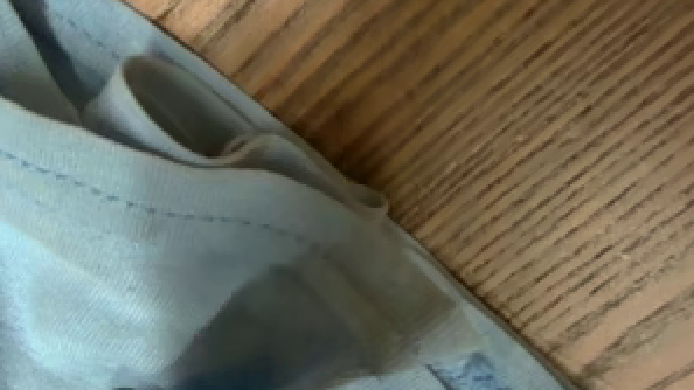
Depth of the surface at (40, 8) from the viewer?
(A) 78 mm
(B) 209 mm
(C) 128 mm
C
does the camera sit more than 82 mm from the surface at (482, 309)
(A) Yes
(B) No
A
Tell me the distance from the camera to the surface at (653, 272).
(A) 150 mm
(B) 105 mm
A
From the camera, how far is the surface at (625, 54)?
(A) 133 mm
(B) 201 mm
A
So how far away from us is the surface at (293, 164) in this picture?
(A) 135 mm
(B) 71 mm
A
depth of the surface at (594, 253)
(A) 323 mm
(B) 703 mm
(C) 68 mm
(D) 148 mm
D
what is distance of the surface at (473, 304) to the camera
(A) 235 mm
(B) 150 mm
B
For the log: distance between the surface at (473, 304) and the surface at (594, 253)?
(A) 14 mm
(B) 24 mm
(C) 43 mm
B
